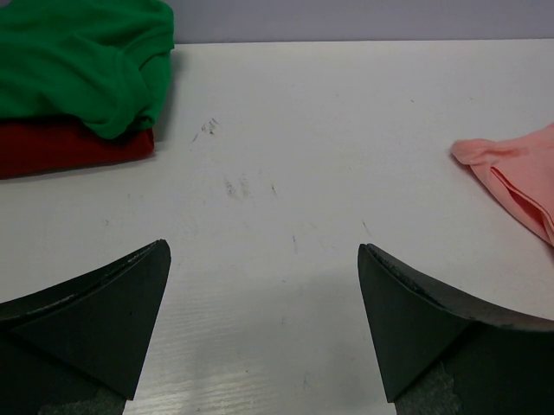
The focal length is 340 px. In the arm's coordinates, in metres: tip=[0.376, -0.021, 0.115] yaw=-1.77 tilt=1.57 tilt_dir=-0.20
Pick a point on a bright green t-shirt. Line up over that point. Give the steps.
Bright green t-shirt: pixel (87, 60)
Spot straight below the gripper: (257, 331)
Gap right in the image ~ -0.158 m
Gap up in the image ~ 0.202 m
Image right, in the arm's axes = (cos(yaw), sin(yaw)) = (cos(-1.77), sin(-1.77)) = (-0.198, -0.980)
Image up, in the arm's axes = (-sin(yaw), cos(yaw)) = (0.980, -0.198)
Move = gap right * image right + gap up * image up = -0.158 * (-0.198, -0.980) + 0.202 * (0.980, -0.198) = (0.229, 0.115) m
Target = tip + move = (0.376, -0.021) + (0.229, 0.115) = (0.605, 0.094) m
Distance to move = sqrt(0.229**2 + 0.115**2) = 0.256 m
Lined up to begin with (within 0.02 m)? 0.256 >= 0.02, so no
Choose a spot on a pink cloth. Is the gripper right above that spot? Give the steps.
Pink cloth: pixel (514, 168)
Spot straight below the gripper: (257, 331)
Gap right in the image ~ 0.244 m
Gap up in the image ~ 0.160 m
Image right, in the arm's axes = (cos(yaw), sin(yaw)) = (cos(-1.77), sin(-1.77)) = (-0.198, -0.980)
Image up, in the arm's axes = (-sin(yaw), cos(yaw)) = (0.980, -0.198)
Move = gap right * image right + gap up * image up = 0.244 * (-0.198, -0.980) + 0.160 * (0.980, -0.198) = (0.108, -0.271) m
Target = tip + move = (0.376, -0.021) + (0.108, -0.271) = (0.484, -0.292) m
Distance to move = sqrt(0.108**2 + (-0.271)**2) = 0.292 m
Lined up (within 0.02 m)? 0.292 >= 0.02, so no
